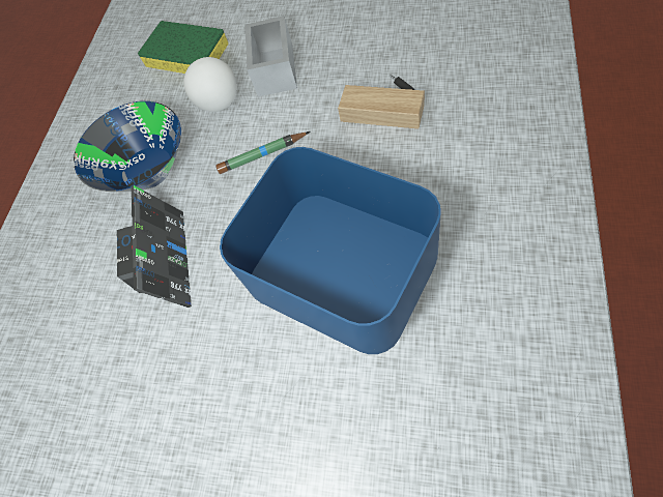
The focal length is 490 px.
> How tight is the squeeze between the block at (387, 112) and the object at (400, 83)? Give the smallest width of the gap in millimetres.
10
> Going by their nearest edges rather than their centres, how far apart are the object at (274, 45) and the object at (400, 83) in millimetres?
127
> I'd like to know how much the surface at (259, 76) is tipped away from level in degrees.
90
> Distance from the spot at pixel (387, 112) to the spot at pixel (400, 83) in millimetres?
67
